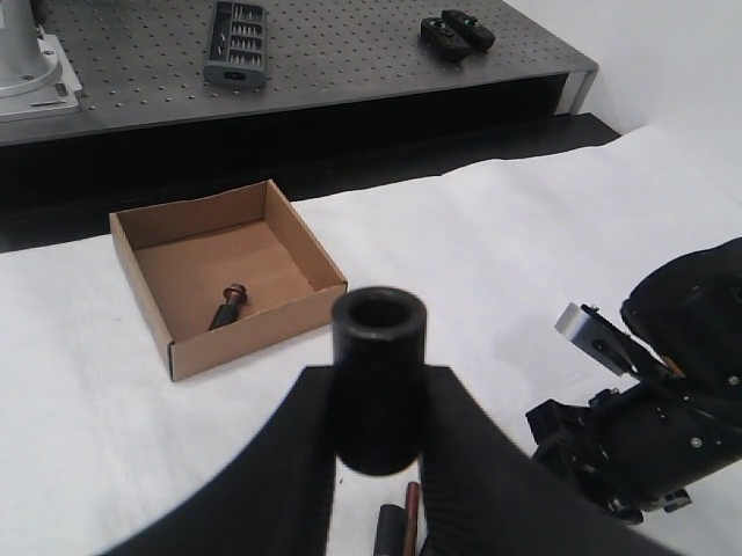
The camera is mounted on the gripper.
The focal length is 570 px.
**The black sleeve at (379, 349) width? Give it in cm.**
1.7 cm

